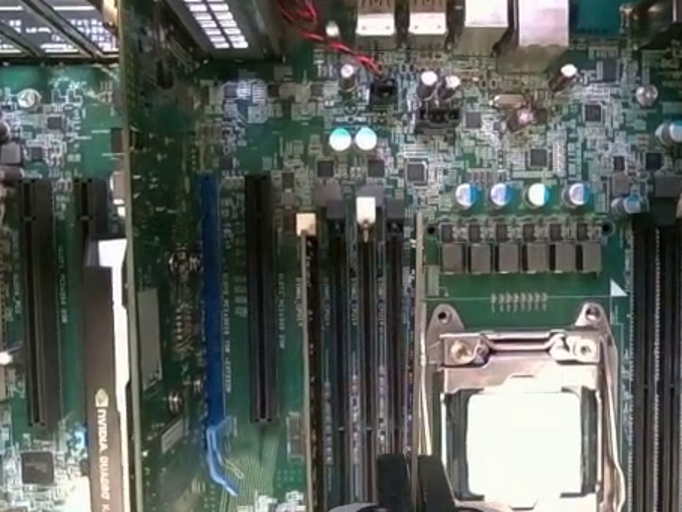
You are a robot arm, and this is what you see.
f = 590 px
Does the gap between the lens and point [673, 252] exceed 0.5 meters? Nope
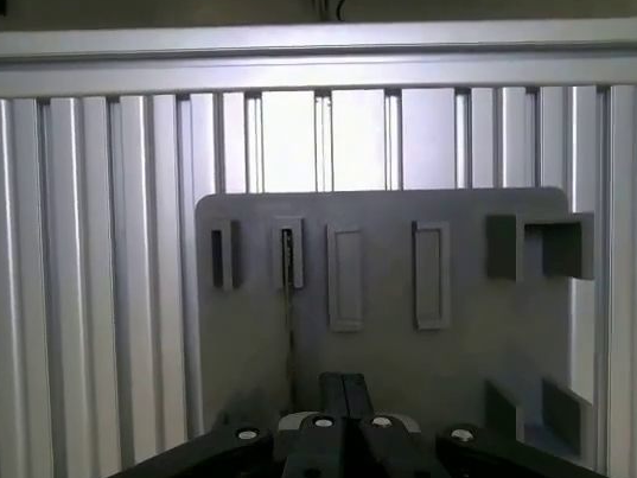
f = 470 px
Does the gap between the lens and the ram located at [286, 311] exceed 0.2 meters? Yep
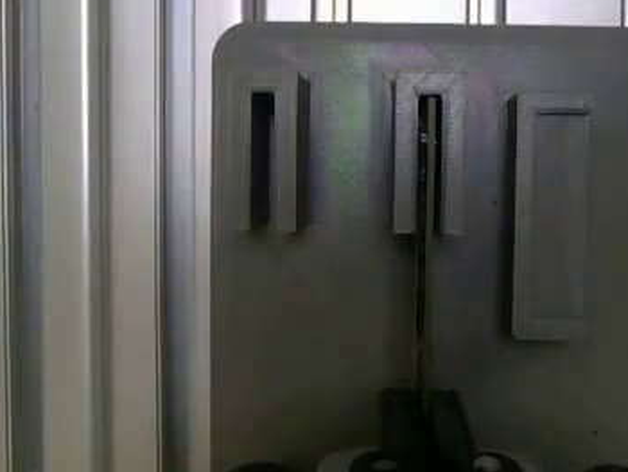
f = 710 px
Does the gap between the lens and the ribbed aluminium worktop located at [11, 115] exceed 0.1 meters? Yep
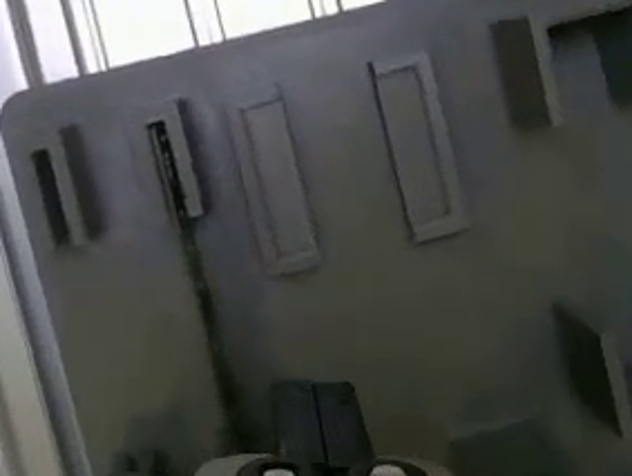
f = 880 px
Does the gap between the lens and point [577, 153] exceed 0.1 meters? Yep
